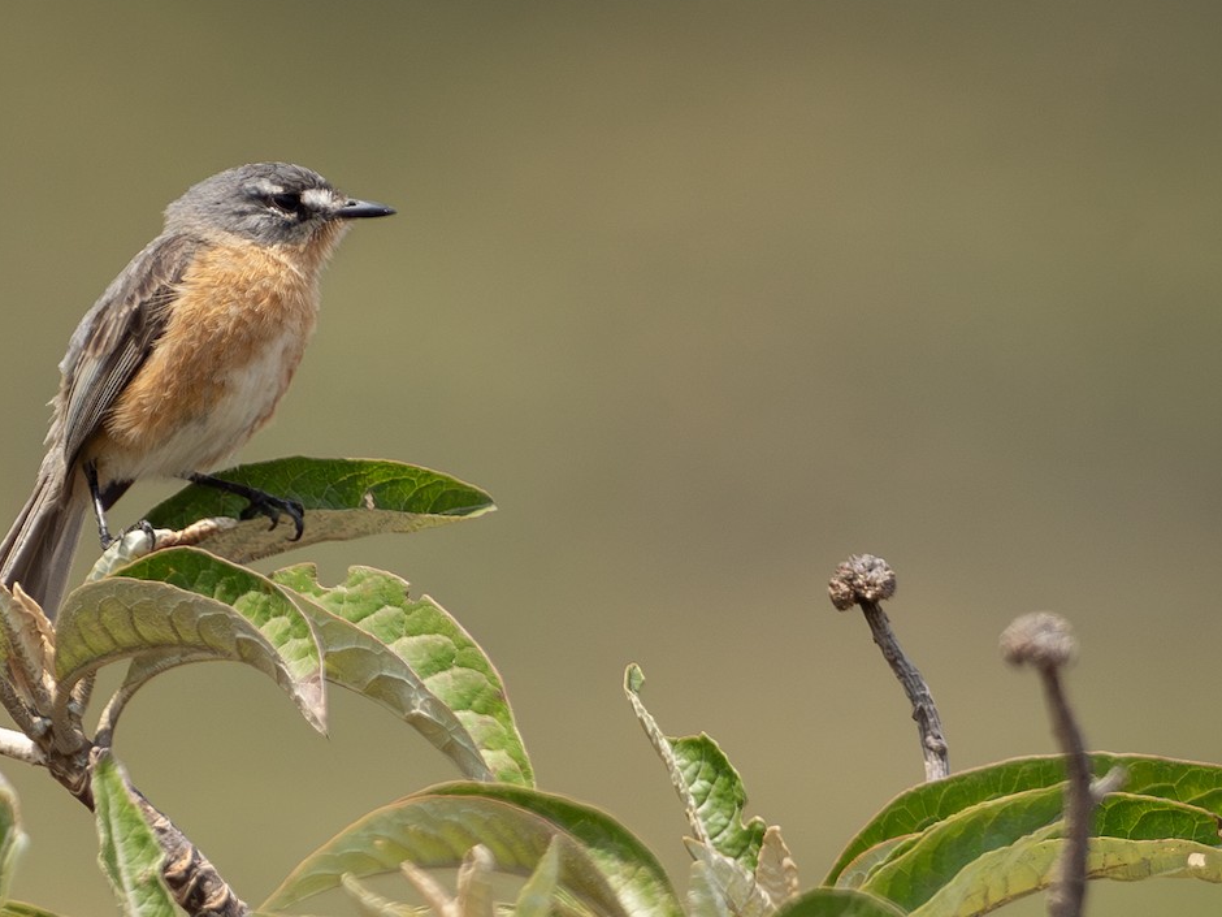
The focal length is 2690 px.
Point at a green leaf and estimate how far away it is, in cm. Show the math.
Pixel: (326, 504)
Edges: (144, 517), (485, 494)
Size in the image = sqrt((485 - 144)^2 + (517 - 494)^2) = 342 px
True size: about 8.0 cm
Distance from the camera = focal length * true size / size in the image = 2690 * 8.0 / 342 = 62.9 cm
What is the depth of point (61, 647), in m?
0.54
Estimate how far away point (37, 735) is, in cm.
54.4
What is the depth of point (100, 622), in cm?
52.8
